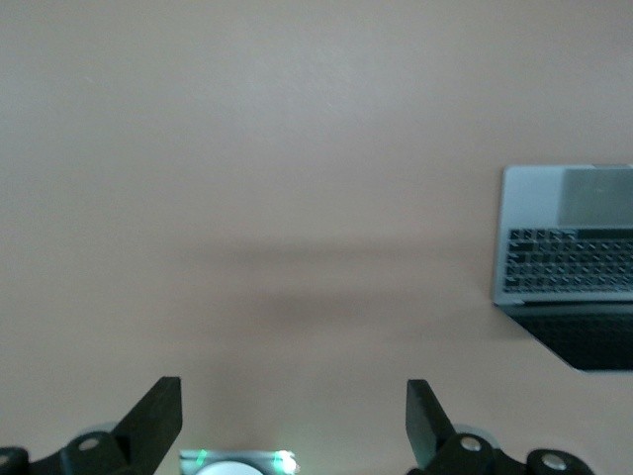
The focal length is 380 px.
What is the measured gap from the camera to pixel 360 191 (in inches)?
21.74

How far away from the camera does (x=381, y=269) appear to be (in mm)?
579

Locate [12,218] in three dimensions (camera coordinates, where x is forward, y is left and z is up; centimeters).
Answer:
(55.9, 45.2, 3.5)

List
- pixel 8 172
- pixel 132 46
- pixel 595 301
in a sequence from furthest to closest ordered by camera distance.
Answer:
pixel 595 301, pixel 8 172, pixel 132 46

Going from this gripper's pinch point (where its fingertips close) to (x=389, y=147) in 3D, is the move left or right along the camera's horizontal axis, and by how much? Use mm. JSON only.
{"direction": "right", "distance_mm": 108}

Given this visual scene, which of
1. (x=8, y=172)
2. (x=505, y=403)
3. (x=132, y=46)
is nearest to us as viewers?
(x=132, y=46)

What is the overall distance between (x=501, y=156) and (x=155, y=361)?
613 millimetres

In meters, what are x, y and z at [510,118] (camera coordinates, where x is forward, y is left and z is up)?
(0.530, -0.266, 0.172)

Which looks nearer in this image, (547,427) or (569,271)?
(569,271)

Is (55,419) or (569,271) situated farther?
(55,419)

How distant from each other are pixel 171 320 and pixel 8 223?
10.83 inches

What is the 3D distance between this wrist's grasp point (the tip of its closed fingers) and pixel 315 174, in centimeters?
41.3

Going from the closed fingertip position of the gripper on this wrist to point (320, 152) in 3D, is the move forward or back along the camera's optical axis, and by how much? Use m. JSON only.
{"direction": "forward", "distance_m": 0.375}

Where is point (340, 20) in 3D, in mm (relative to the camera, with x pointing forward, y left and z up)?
(500, -28, 291)

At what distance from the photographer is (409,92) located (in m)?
0.522

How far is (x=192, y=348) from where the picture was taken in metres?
0.607

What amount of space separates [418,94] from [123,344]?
0.584m

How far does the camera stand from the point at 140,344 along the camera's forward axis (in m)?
0.605

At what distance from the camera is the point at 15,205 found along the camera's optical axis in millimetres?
554

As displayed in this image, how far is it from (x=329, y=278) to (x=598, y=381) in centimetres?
47.7

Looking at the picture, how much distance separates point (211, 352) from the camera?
60.8cm

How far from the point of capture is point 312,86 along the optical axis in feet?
1.703

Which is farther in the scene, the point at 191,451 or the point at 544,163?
the point at 191,451

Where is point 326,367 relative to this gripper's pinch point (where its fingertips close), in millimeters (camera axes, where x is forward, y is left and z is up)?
(451, -22, -140)

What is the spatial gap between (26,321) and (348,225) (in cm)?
52.5

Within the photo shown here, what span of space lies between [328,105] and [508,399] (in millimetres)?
549

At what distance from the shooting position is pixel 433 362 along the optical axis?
613 millimetres
